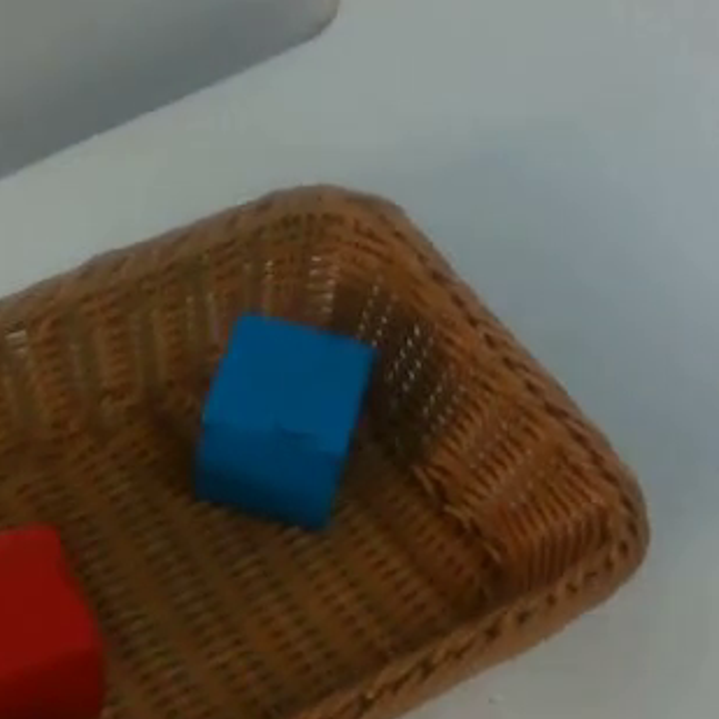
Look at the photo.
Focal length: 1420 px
**Question:** After a horizontal flip of the picture, would the blue cube @ (289, 382) sit further to the left or right than the red cube @ (5, 629)?
**Answer:** Left.

**Question:** Measuring each object's horizontal distance from the right edge of the image, which is closer, the blue cube @ (289, 382) or the red cube @ (5, 629)?
**Answer:** The blue cube.

